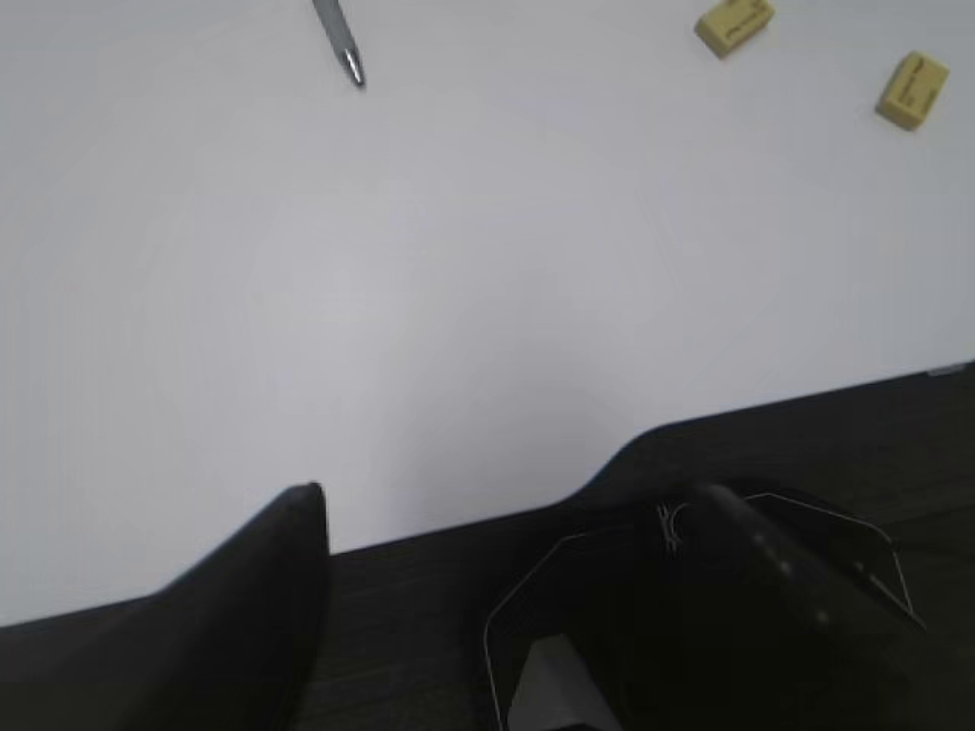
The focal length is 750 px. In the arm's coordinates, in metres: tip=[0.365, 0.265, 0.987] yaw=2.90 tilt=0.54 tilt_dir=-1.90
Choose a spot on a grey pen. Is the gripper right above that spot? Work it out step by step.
Grey pen: pixel (337, 40)
Where the gripper would land: (469, 501)
Offset right in the picture: about -0.065 m
Offset up in the picture: about 0.215 m
Picture right, in the arm's axes = (cos(yaw), sin(yaw)) = (cos(2.90), sin(2.90)) = (-0.971, 0.239)
Picture up, in the arm's axes = (-sin(yaw), cos(yaw)) = (-0.239, -0.971)
Move = offset right * picture right + offset up * picture up = -0.065 * (-0.971, 0.239) + 0.215 * (-0.239, -0.971) = (0.012, -0.224) m
Goal = tip + move = (0.365, 0.265) + (0.012, -0.224) = (0.377, 0.041) m
Distance to move = sqrt(0.012^2 + (-0.224)^2) = 0.224 m
Lined up (within 0.02 m)? 0.224 >= 0.02, so no
